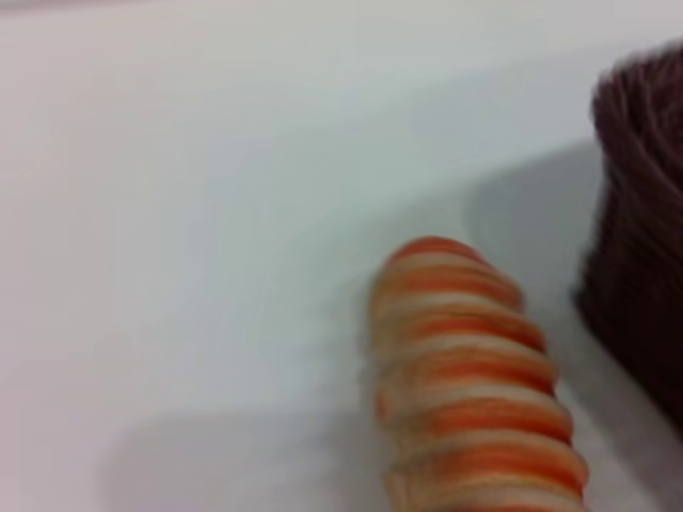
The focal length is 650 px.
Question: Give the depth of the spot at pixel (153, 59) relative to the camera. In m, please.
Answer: 0.358

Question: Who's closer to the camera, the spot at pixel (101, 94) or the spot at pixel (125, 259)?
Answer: spot at pixel (125, 259)

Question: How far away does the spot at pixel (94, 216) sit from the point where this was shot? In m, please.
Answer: 0.303

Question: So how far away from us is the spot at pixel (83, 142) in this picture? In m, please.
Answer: 0.324

